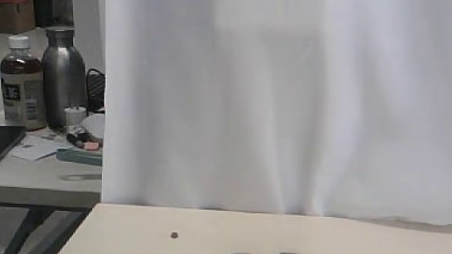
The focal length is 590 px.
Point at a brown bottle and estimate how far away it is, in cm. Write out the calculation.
Location: (23, 100)
Edges: (18, 36), (25, 128)
Size in pixels = √((25 − 18)² + (128 − 36)²) = 92 px
Physical size ≈ 15.9 cm
Distance = focal length × physical size / size in pixels = 590 × 15.9 / 92 = 102.0 cm
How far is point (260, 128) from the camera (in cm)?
67.8
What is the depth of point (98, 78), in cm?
112.9
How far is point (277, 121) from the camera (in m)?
0.680
